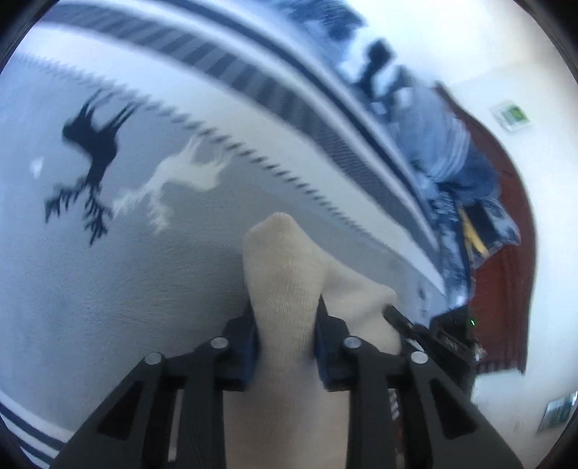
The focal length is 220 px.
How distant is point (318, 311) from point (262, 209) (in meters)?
0.107

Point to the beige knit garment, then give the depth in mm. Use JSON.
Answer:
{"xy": [285, 274], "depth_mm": 109}

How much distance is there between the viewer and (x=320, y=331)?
93 millimetres

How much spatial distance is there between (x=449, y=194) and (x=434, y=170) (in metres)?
0.167

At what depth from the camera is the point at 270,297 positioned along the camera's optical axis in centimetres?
10.4

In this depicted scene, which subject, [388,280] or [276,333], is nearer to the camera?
[276,333]

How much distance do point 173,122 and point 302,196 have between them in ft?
0.483

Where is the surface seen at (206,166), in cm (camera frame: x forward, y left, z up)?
(15.9, 6.3, 5.8)

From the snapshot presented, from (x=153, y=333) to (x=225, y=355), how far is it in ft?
0.212

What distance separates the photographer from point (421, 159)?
65.3cm

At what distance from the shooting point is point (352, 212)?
30.1 centimetres

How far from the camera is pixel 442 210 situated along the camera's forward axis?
75.1 cm

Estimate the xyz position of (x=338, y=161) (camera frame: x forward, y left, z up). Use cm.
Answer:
(31.6, -7.8, 12.1)

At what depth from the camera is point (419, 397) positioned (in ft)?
0.156

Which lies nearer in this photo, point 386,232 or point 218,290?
point 218,290

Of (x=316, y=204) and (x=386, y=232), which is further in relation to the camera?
(x=386, y=232)

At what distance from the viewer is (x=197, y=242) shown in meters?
0.140

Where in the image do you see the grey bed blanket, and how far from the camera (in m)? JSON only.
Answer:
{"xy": [108, 289], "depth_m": 0.094}

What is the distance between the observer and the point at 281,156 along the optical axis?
0.743 feet
